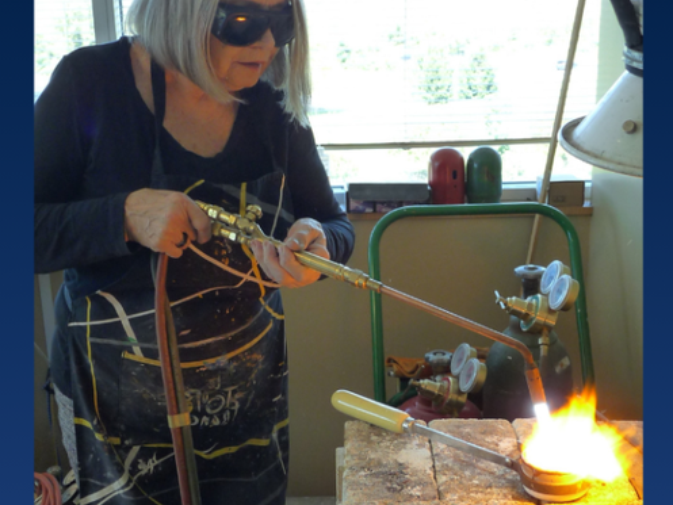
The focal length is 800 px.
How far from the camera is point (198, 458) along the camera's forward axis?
1.00m

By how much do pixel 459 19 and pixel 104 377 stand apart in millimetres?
1315

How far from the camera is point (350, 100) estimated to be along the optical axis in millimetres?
1954

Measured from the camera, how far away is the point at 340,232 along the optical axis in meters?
1.02

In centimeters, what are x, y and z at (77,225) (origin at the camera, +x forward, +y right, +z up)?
(82, -26, 3)

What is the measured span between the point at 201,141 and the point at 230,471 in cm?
42

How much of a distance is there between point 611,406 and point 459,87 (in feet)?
2.81

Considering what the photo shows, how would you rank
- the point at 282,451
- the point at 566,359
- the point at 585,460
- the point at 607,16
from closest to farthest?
1. the point at 585,460
2. the point at 282,451
3. the point at 566,359
4. the point at 607,16

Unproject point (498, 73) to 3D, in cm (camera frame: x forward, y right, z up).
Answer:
(195, 39, 43)

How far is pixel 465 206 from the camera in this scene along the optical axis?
1668 mm

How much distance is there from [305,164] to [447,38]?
3.39 ft

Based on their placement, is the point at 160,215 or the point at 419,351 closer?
the point at 160,215

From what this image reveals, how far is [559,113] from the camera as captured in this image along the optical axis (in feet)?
5.99

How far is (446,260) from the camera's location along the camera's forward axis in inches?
75.9

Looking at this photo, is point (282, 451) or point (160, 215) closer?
point (160, 215)

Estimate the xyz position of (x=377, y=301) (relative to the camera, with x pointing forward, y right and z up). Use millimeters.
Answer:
(1632, 83, -100)

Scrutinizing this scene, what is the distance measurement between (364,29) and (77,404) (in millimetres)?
1244

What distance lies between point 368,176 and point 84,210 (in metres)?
1.18

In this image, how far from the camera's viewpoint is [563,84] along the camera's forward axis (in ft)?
5.92

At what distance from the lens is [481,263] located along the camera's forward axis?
1927 millimetres

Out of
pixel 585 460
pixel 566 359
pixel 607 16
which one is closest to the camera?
pixel 585 460

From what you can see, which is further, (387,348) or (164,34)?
(387,348)

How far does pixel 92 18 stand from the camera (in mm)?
1773
